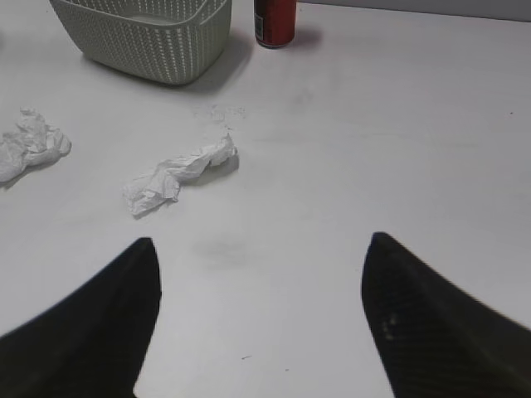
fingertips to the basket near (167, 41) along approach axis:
37 centimeters
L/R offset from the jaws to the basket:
Left: 10 centimeters
